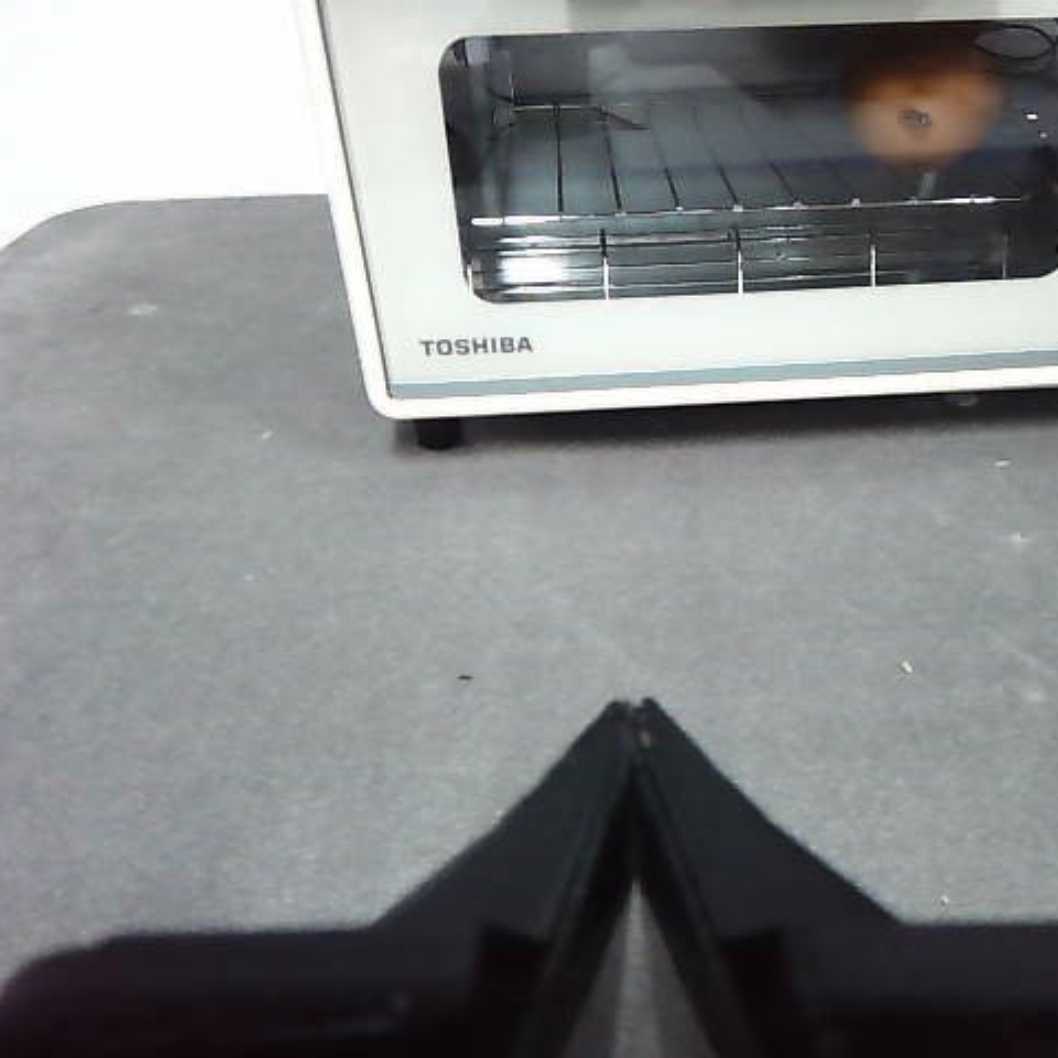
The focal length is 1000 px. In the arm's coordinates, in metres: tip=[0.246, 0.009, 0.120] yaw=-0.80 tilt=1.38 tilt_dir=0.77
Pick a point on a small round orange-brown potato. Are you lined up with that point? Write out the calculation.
Small round orange-brown potato: pixel (922, 104)
Spot straight below the gripper: below the picture
Gap right in the picture ≈ 0.098 m
Gap up in the picture ≈ 0.269 m
Picture right, in the arm's axes = (cos(yaw), sin(yaw)) = (cos(-0.80), sin(-0.80)) = (0.697, -0.717)
Picture up, in the arm's axes = (-sin(yaw), cos(yaw)) = (0.717, 0.697)
Move = gap right × picture right + gap up × picture up = 0.098 × (0.697, -0.717) + 0.269 × (0.717, 0.697) = (0.261, 0.117) m
Target = tip + move = (0.246, 0.009) + (0.261, 0.117) = (0.507, 0.126) m
Distance to move = √(0.261² + 0.117²) = 0.286 m
Lined up (within 0.02 m)? 0.286 ≥ 0.02, so no
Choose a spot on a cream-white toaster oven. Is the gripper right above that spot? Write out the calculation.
Cream-white toaster oven: pixel (792, 340)
Spot straight below the gripper: below the picture
Gap right in the picture ≈ 0.060 m
Gap up in the picture ≈ 0.269 m
Picture right, in the arm's axes = (cos(yaw), sin(yaw)) = (cos(-0.80), sin(-0.80)) = (0.697, -0.717)
Picture up, in the arm's axes = (-sin(yaw), cos(yaw)) = (0.717, 0.697)
Move = gap right × picture right + gap up × picture up = 0.060 × (0.697, -0.717) + 0.269 × (0.717, 0.697) = (0.235, 0.144) m
Target = tip + move = (0.246, 0.009) + (0.235, 0.144) = (0.481, 0.153) m
Distance to move = √(0.235² + 0.144²) = 0.276 m
Lined up (within 0.02 m)? 0.276 ≥ 0.02, so no
